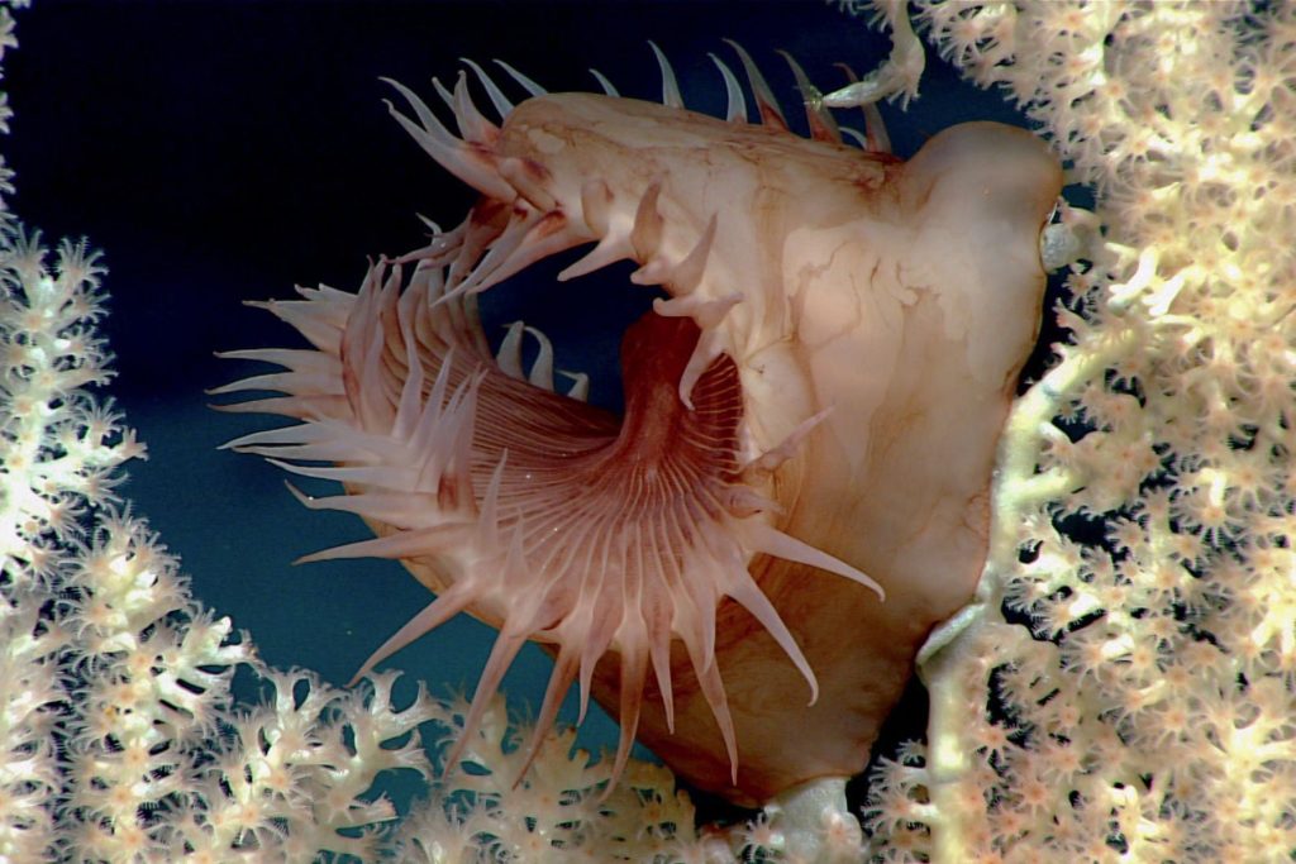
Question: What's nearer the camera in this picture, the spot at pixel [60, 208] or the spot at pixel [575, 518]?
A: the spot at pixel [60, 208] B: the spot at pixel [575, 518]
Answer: B

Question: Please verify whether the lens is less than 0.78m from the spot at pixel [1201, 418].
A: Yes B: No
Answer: A

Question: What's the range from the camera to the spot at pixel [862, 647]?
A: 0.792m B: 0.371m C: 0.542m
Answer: B

